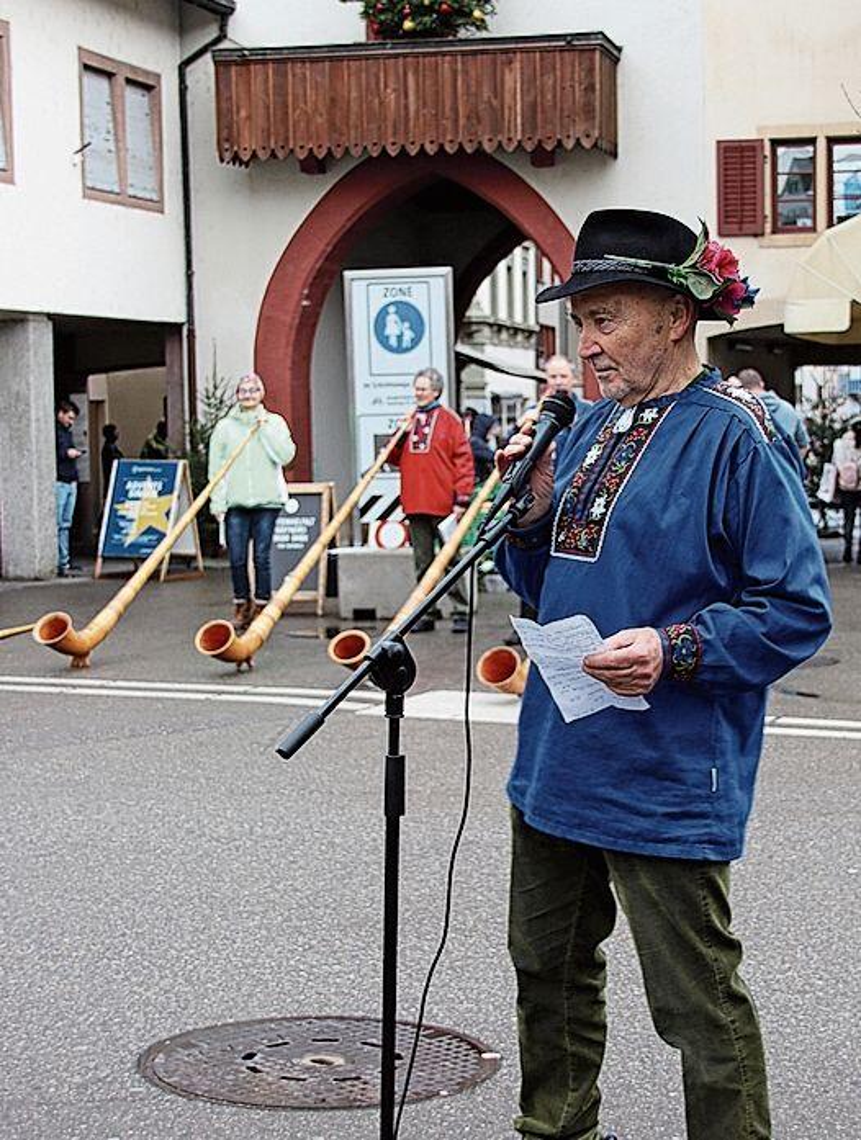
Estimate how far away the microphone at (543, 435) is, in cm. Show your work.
Opposite edges: (563, 391), (505, 501)
True size parallel to the image plane ≈ 23.0 cm
Apparent size = √((563 − 505)² + (501 − 391)²) = 124 px
Focal length ≈ 2050 px
Distance from the camera = focal length × true size / apparent size = 2050 × 23.0 / 124 = 380.2 cm
